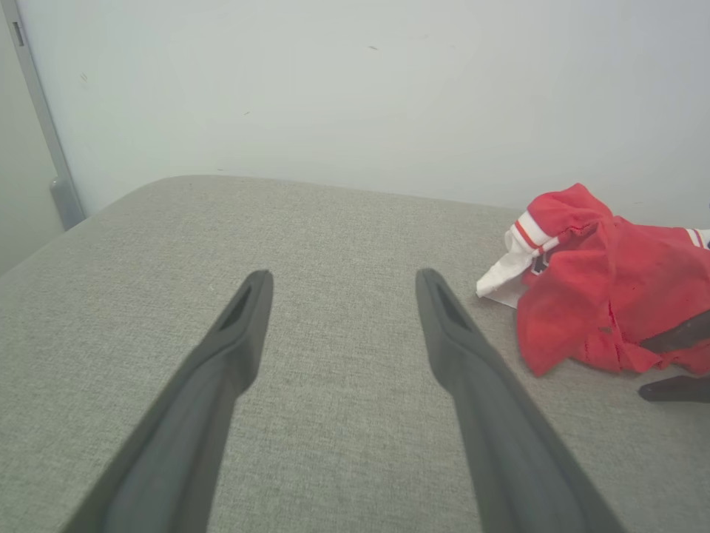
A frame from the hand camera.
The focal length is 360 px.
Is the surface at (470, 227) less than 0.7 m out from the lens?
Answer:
Yes
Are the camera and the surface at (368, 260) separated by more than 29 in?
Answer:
No
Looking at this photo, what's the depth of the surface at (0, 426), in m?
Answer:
0.196 m.
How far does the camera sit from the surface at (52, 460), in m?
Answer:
The surface at (52, 460) sits about 0.184 m away.
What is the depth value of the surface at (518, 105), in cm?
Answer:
54.7 cm.
